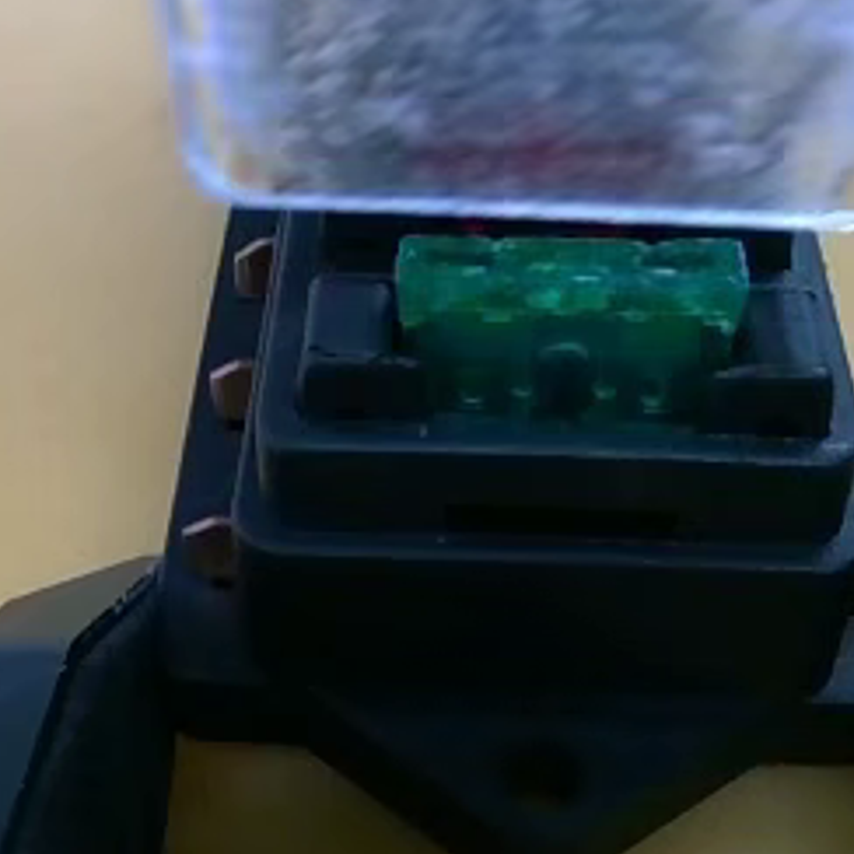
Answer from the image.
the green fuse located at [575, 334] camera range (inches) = 3.3
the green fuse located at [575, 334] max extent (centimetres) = 2.1
